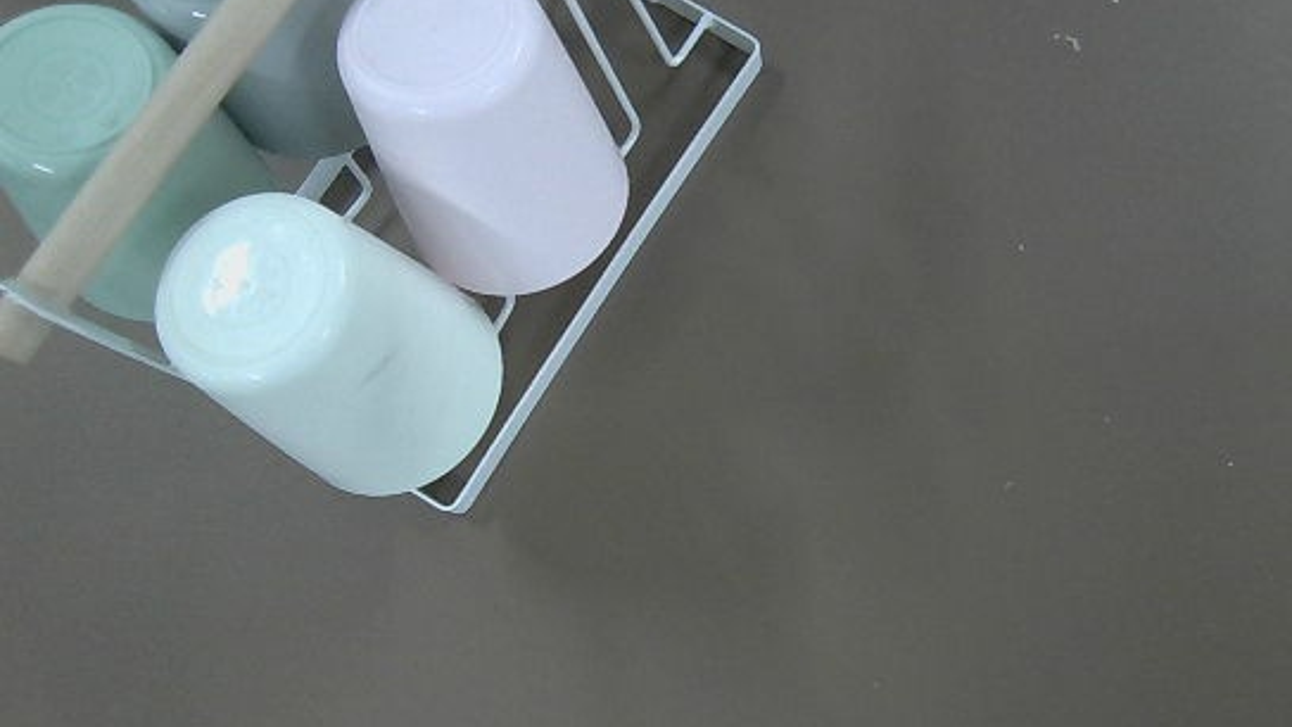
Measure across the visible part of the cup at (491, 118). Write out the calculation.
Actual span ~ 6.2 cm
Opposite edges: (383, 170), (578, 77)
Span in the image = sqrt((578 - 383)**2 + (170 - 77)**2) = 216 px
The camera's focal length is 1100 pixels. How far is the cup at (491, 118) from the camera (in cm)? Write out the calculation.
Depth = focal length * actual span / span in the image = 1100 * 6.2 / 216 = 31.6 cm
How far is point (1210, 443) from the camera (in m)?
0.423
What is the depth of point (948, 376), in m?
0.434
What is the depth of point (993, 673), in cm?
41.3
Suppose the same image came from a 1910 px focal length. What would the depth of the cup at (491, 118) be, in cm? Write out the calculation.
Depth = focal length * actual span / span in the image = 1910 * 6.2 / 216 = 54.8 cm
